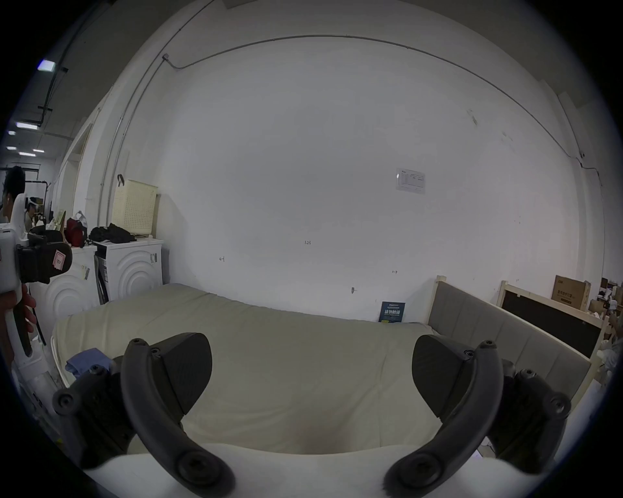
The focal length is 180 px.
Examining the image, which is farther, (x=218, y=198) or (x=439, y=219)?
(x=218, y=198)

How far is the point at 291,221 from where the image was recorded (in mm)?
1219

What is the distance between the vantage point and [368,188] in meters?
1.15

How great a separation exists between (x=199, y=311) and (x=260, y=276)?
0.49 metres

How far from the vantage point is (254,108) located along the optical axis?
1.20m

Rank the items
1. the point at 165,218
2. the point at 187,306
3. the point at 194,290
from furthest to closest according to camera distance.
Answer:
the point at 165,218, the point at 194,290, the point at 187,306

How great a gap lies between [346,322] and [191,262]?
4.266 feet

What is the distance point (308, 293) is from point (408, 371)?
0.80m

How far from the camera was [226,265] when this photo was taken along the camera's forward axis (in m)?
1.29

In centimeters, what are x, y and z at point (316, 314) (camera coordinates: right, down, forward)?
(3.2, 45.9, 123.2)

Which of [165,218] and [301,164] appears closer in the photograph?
[301,164]

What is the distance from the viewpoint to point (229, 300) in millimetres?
1207

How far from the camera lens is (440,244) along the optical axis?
1104 mm

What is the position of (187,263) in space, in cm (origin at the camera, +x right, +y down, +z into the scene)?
(-106.3, 11.8, 134.5)

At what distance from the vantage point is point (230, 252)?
4.216ft

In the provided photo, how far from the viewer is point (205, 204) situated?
50.90 inches

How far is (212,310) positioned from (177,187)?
3.829 ft

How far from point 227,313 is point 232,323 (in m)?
0.13

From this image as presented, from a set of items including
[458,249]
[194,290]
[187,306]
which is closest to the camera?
[187,306]

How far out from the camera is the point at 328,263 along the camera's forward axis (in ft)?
3.96

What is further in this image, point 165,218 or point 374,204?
point 165,218

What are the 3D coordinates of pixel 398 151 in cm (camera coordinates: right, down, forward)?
(61.7, -69.1, 109.6)

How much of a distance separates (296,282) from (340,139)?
3.444 ft
